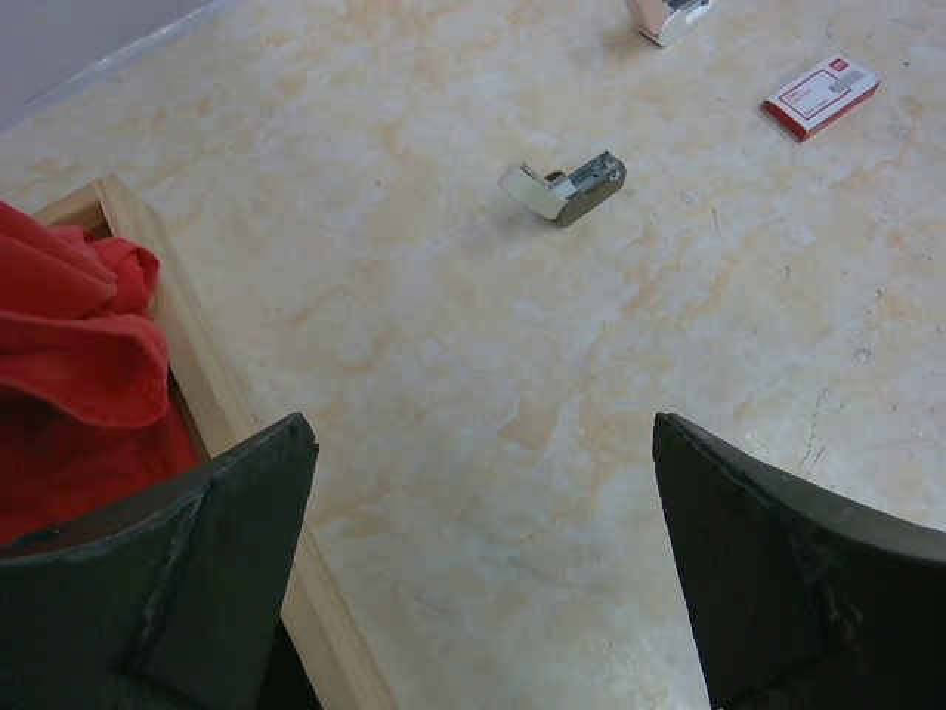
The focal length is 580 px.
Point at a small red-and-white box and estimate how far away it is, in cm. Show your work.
Location: (835, 85)
Endpoints: (779, 123), (862, 67)
Size in the image = sqrt((862 - 779)^2 + (123 - 67)^2) = 100 px
True size ≈ 7.3 cm
Depth = focal length * true size / size in the image = 580 * 7.3 / 100 = 42.3 cm
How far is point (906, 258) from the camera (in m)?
0.358
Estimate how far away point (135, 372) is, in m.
0.213
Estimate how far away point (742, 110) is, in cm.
41.0
